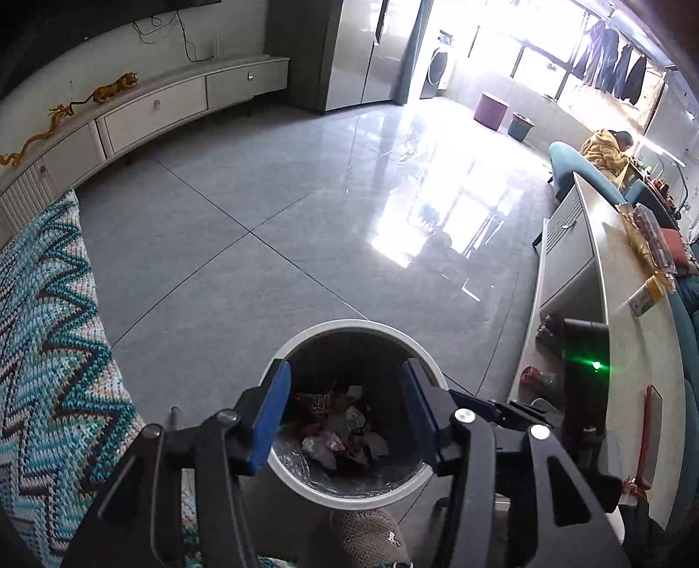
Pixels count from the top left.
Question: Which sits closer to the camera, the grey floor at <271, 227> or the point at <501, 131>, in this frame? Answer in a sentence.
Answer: It's the grey floor at <271, 227>.

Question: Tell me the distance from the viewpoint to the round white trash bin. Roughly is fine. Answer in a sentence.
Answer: I'd say 34 centimeters.

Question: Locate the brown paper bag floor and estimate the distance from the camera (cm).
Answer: I can't tell, because I don't see any brown paper bag floor.

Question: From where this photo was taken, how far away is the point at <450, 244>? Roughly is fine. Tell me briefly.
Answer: Depth: 91 centimeters.

